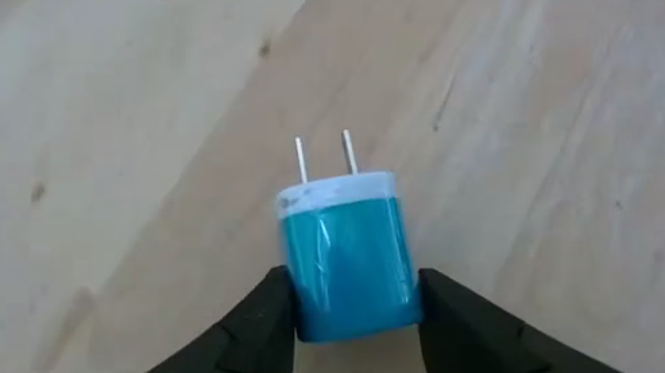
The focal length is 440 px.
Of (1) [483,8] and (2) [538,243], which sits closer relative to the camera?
(2) [538,243]

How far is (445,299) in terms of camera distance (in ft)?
0.28

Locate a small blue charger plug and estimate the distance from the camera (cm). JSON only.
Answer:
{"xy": [343, 264], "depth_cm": 8.7}

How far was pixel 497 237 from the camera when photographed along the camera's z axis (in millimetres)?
116

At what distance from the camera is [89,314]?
0.11 meters

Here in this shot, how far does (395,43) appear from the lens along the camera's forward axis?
133 mm

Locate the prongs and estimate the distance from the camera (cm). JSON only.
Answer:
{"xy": [351, 154], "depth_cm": 12.1}

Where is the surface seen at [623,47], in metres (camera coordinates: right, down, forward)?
(0.084, -0.040, 0.131)

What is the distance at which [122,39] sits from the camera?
13.7 cm

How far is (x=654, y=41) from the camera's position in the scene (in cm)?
13.1

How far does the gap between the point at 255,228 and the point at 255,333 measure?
51 mm

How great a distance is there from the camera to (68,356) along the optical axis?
0.11 meters

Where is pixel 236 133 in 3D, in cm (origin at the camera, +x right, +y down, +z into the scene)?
(-2.8, -1.5, 12.7)

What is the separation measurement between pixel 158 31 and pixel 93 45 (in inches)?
0.83

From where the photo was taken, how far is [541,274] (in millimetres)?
113

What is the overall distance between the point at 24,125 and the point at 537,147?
0.15m

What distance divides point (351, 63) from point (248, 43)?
0.105ft
